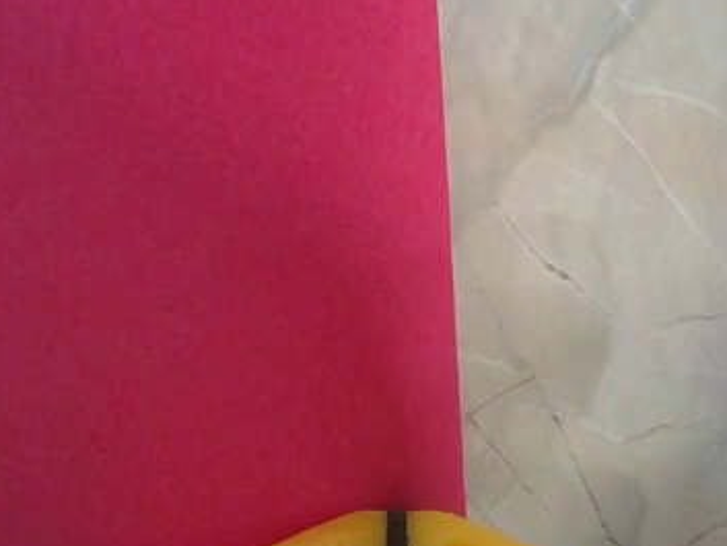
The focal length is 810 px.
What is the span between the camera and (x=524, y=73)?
9.0 cm

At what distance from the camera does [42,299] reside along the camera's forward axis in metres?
0.066

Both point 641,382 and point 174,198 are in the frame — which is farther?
point 641,382

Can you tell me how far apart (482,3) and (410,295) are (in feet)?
0.105

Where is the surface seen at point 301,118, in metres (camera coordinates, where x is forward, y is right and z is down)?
(0.074, -0.006, -0.014)

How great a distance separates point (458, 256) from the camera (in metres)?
0.091

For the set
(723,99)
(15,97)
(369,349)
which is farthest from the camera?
(723,99)

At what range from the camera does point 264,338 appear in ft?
0.256

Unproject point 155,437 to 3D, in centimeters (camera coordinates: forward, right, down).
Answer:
(7.5, -1.9, 1.5)

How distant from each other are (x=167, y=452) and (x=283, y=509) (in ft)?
0.049

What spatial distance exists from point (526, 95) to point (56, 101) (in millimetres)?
51

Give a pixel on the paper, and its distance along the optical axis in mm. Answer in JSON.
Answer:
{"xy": [95, 205], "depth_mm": 66}

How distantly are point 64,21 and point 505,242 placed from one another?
54 millimetres

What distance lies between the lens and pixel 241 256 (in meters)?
0.074

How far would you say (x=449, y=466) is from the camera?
9.5 cm

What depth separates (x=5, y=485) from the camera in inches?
2.73

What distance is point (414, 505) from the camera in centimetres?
9.4

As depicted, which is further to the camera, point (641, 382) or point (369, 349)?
point (641, 382)
